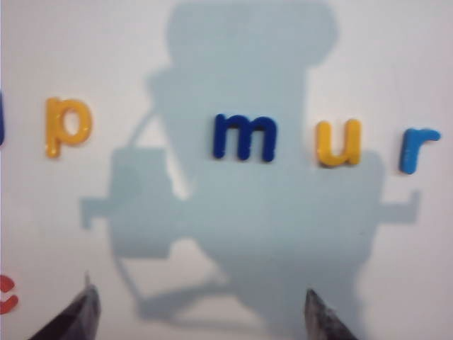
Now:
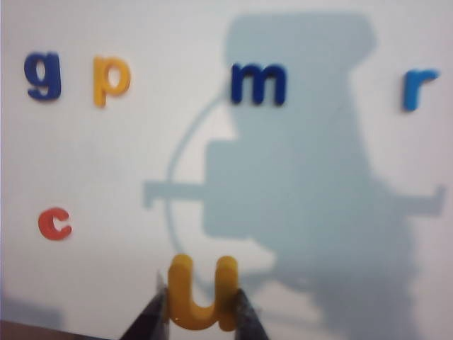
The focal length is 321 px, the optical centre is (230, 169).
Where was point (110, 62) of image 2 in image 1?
[67, 106]
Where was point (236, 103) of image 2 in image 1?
[217, 157]
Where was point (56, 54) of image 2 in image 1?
[1, 94]
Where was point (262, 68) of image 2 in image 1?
[251, 119]
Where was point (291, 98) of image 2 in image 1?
[280, 154]
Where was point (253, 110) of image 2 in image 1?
[236, 167]
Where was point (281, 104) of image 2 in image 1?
[269, 161]
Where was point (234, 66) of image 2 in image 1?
[218, 116]
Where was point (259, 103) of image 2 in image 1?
[244, 159]
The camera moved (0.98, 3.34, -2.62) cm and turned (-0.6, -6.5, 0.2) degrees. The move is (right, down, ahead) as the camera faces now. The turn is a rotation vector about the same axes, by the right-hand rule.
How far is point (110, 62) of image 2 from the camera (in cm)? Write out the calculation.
Same point in image 1: (67, 106)
Lens distortion: small
Corrected for the turn = (67, 106) rotated by (0.6, 6.5, -0.2) degrees = (110, 106)
Parallax in y = 106 - 62 = 44 px
Pixels from centre = 106 - 169 = -63 px
Depth = (focal length * move down - pixels from centre * move ahead) / parallax = (321 * 3.34 - (-63) * (-2.62)) / 44 = (1072.14 - 165.06) / 44 = 907.08 / 44 = 20.6 cm
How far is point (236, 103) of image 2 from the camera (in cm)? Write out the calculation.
Same point in image 1: (217, 157)
Lens distortion: small
Corrected for the turn = (217, 157) rotated by (0.6, 6.5, -0.2) degrees = (253, 154)
Parallax in y = 154 - 103 = 51 px
Pixels from centre = 154 - 169 = -15 px
Depth = (focal length * move down - pixels from centre * move ahead) / parallax = (321 * 3.34 - (-15) * (-2.62)) / 51 = (1072.14 - 39.3) / 51 = 1032.84 / 51 = 20.3 cm
